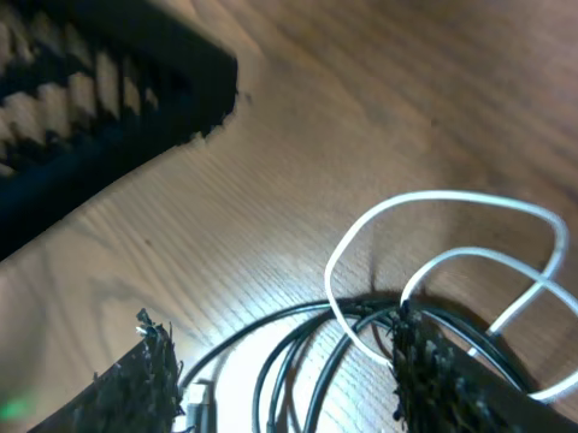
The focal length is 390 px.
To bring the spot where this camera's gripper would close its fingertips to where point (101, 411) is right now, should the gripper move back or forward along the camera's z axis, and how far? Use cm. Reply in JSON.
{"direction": "back", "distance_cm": 3.6}

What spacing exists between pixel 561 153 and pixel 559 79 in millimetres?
41

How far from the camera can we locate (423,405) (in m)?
0.079

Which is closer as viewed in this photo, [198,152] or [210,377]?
[210,377]

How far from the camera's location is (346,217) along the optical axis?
24.0 centimetres

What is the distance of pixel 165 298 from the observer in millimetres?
273

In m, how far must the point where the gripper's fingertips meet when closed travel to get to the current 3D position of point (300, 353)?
0.151

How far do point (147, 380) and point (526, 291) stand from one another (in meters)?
0.200

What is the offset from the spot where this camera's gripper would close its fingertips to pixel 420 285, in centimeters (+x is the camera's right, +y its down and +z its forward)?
(7.8, 0.4, 12.7)

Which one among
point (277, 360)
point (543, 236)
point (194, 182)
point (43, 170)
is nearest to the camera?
point (43, 170)

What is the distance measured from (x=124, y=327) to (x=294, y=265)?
137mm

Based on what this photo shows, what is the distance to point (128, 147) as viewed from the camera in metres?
0.076

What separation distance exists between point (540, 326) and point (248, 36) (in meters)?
0.256

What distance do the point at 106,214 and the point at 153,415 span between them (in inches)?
9.99

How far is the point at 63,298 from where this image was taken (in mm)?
302

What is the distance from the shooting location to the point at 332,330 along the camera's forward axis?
234 millimetres

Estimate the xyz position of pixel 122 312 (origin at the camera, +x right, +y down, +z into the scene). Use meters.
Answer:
(-0.123, 0.071, 0.283)

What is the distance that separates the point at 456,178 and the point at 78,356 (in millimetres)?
292

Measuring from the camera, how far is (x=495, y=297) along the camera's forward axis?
0.209m

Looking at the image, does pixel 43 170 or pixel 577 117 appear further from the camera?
pixel 577 117

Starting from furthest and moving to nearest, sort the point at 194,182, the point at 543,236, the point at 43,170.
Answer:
the point at 194,182 > the point at 543,236 > the point at 43,170

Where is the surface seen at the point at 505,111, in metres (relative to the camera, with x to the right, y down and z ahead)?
(0.120, -0.059, 0.220)

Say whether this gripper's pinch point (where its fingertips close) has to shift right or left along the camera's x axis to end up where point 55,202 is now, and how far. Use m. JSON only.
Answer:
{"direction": "left", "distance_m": 0.038}

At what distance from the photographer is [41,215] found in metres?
0.066

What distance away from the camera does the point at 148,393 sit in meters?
0.073

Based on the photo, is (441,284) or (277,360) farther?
(277,360)

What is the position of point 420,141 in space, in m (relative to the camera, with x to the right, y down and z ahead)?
(0.077, -0.044, 0.233)
